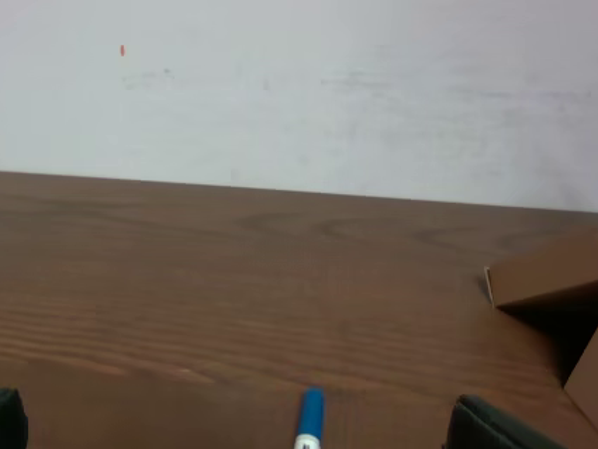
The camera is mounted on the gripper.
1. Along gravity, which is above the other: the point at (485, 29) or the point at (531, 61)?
point at (485, 29)
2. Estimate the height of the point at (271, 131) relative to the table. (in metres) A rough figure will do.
0.08
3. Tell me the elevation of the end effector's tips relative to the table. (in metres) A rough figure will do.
0.17
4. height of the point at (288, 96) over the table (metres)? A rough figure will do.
0.12
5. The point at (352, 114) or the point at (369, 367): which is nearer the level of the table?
point at (369, 367)
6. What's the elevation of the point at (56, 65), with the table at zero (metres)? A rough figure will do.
0.15
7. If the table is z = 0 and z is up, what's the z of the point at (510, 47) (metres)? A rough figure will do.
0.19
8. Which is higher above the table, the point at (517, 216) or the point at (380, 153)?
point at (380, 153)
